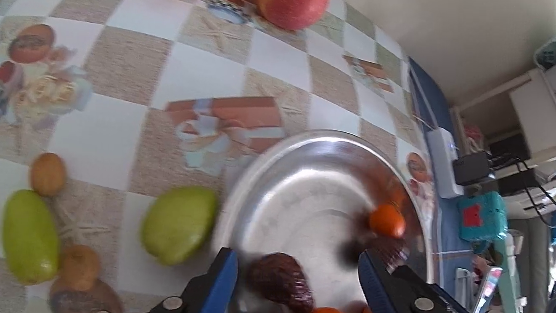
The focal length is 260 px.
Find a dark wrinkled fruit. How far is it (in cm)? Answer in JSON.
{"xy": [278, 276], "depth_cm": 15.3}
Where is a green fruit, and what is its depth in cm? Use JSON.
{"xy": [177, 223], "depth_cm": 12.3}
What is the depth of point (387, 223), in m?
0.229
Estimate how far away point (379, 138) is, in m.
0.282
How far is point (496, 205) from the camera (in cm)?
34.2
